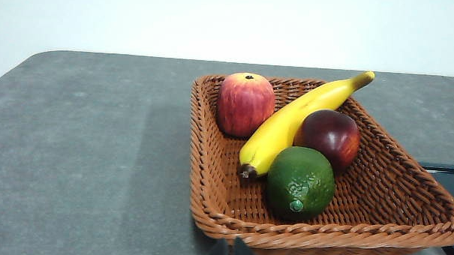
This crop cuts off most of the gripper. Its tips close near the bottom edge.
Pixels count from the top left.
Input: Check which is nearer my gripper tips — the dark reddish-purple fruit near (332, 136) or the banana near (300, 118).
Output: dark reddish-purple fruit
Input: how much left or right till im lined up with the dark green avocado near (300, 183)
Use cm.
Output: right 5.4
Input: Give the along-axis distance from the fingertip plane to the red apple near (245, 104). Use cm.
Output: 26.9
Input: How far apart sideways are the gripper tips and the red apple near (245, 104), and in what direction? Use cm.
Output: right 1.5
Input: Along the gripper's pointing direction, how far is the fingertip plane from the dark green avocado near (300, 183)? Use cm.
Output: 14.1
Input: What is the Euclidean distance from the gripper fingertips to the brown wicker basket near (209, 210)? Use cm.
Output: 9.5
